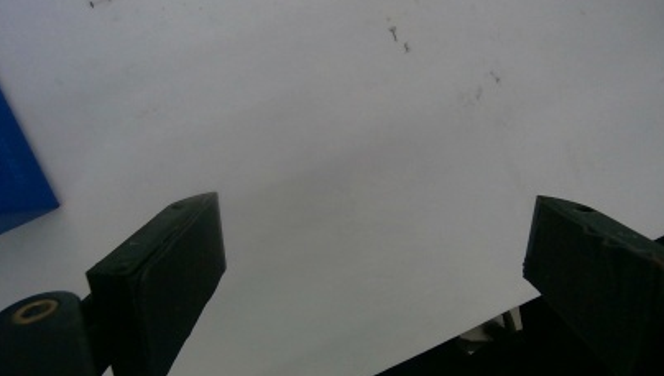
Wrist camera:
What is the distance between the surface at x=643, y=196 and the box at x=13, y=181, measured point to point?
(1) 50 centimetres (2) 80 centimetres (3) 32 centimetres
(3)
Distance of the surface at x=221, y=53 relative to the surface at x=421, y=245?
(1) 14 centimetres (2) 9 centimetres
(1)
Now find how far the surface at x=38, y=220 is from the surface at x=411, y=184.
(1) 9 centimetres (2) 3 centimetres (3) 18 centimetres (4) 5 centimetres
(3)
